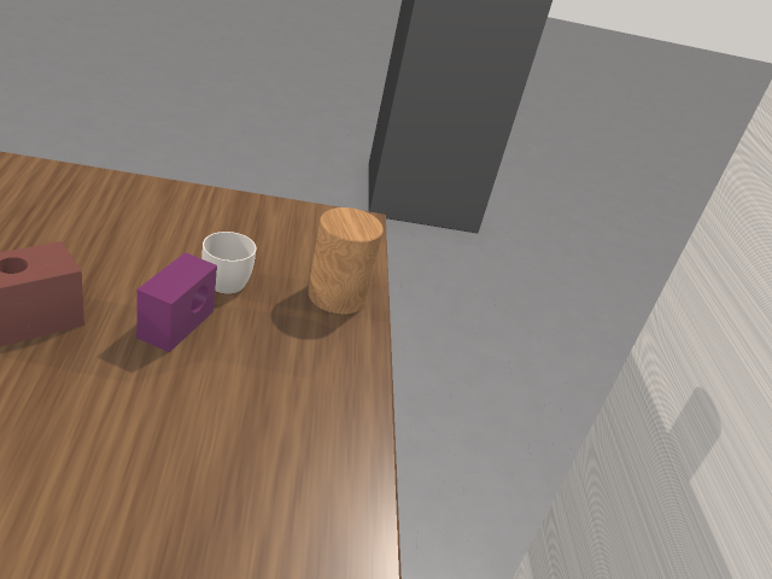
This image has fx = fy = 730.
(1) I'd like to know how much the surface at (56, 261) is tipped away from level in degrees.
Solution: 0
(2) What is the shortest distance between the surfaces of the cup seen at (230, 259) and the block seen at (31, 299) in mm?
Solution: 106
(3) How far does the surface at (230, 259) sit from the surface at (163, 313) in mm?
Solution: 126
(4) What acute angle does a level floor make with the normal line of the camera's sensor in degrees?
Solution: 35
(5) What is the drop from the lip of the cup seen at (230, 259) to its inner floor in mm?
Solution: 37
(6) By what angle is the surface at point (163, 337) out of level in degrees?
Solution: 90
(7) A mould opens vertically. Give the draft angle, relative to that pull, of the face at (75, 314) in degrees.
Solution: 0
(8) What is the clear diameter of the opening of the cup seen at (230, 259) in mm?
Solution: 44
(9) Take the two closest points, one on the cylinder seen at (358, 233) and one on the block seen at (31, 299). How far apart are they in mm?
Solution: 191
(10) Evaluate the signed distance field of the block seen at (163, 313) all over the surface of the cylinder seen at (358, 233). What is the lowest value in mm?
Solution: 89
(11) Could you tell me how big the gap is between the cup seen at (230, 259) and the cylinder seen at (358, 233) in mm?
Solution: 51
